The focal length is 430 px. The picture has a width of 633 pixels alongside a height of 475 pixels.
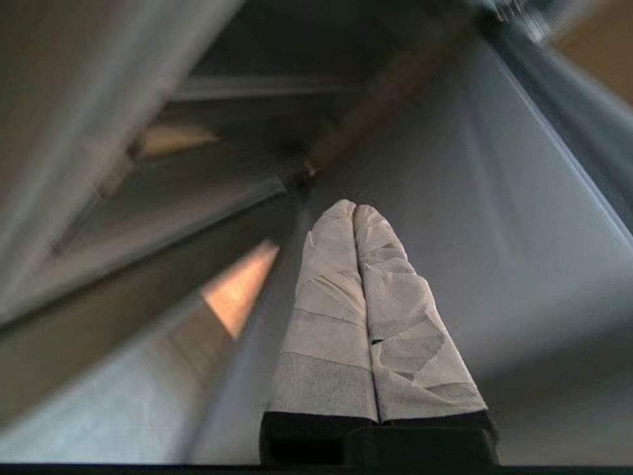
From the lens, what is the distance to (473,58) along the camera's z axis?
1.808 ft

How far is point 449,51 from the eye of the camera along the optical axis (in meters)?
0.563

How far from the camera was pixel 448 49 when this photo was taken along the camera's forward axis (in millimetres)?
562

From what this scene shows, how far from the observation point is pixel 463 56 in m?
0.558
